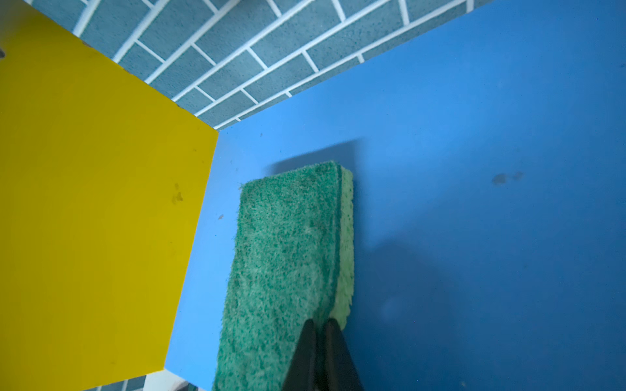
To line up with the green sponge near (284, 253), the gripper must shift left.
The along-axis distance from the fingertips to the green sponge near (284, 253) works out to 1 in.
